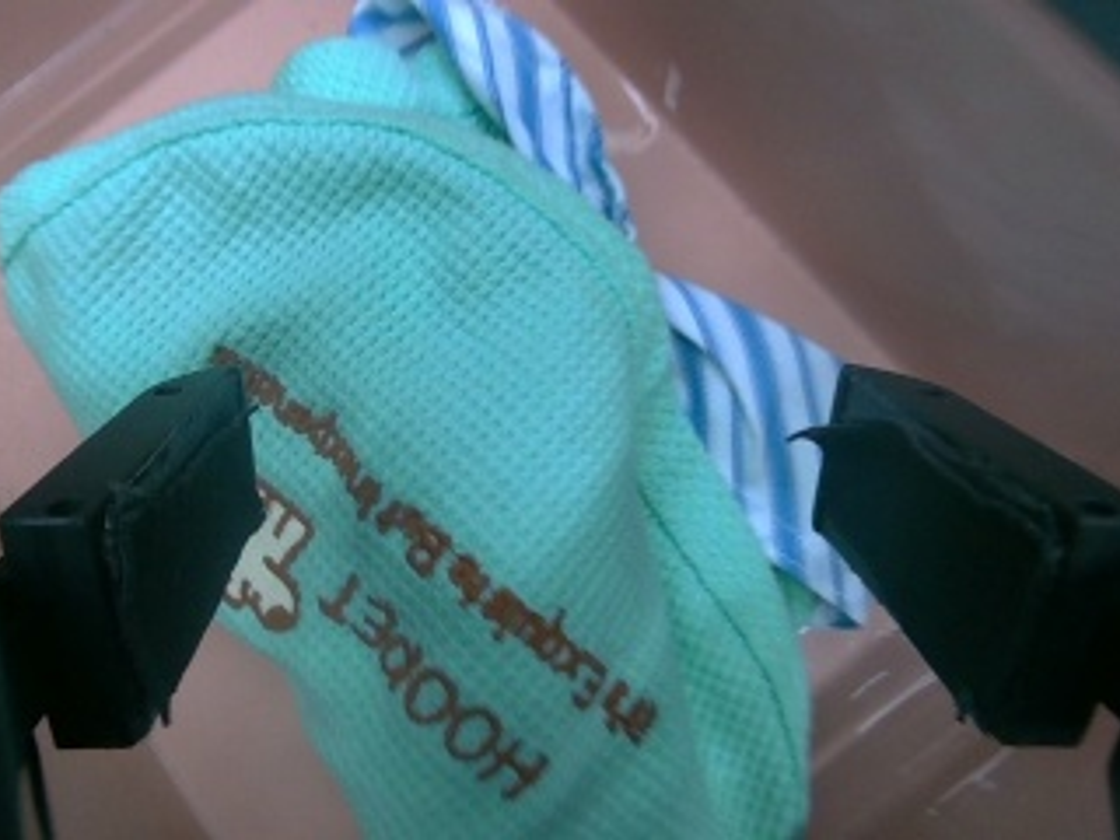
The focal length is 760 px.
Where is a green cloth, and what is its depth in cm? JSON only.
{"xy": [442, 404], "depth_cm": 11.9}
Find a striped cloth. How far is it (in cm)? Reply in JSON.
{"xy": [740, 376], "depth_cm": 14.3}
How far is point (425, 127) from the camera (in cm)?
12.6
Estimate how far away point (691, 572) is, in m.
0.136
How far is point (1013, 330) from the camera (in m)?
0.129
